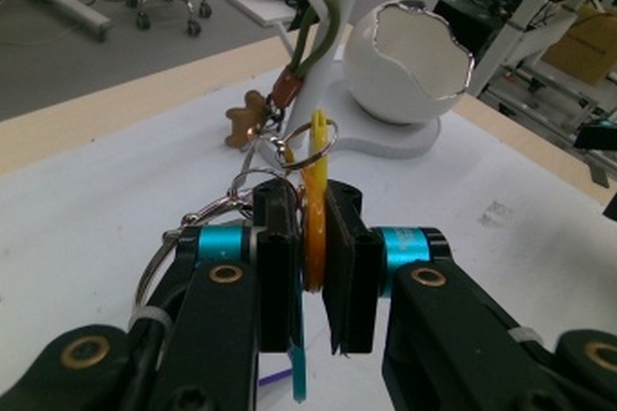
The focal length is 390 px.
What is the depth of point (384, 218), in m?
0.35
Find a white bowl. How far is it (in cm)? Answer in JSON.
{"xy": [397, 44], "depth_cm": 45.2}
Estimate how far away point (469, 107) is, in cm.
57.0
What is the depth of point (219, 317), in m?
0.06
